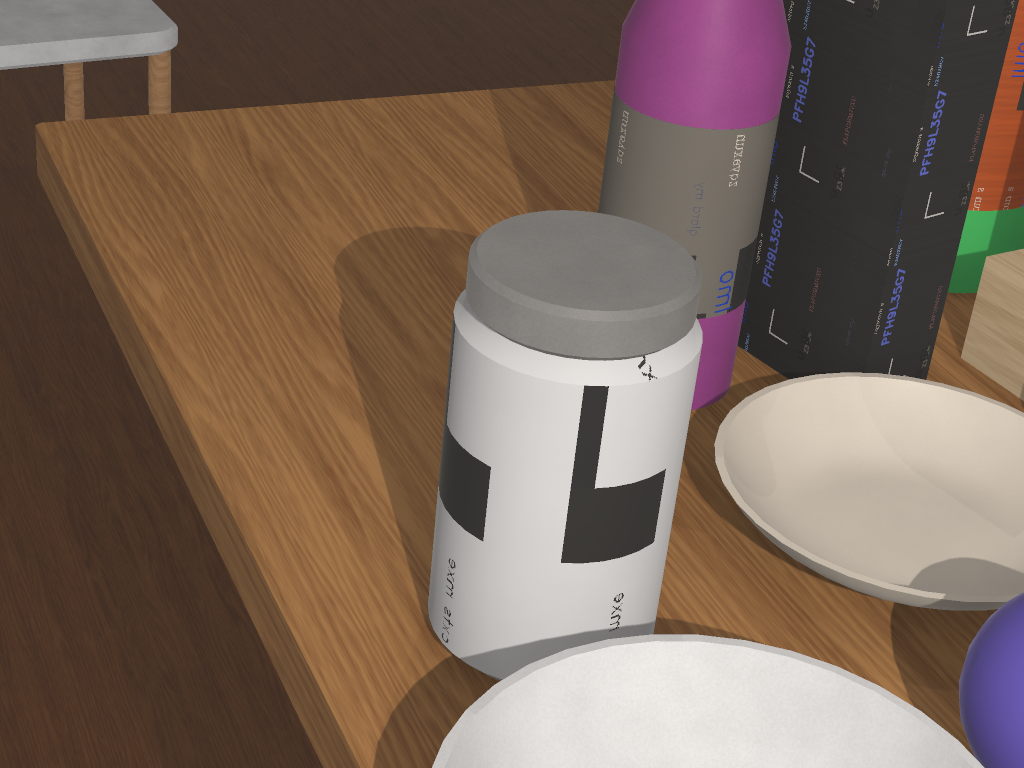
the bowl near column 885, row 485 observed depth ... 64.4 centimeters
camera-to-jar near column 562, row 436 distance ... 48.4 centimeters
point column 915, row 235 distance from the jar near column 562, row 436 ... 22.6 centimeters
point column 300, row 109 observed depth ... 90.1 centimeters
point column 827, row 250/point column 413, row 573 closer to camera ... point column 413, row 573
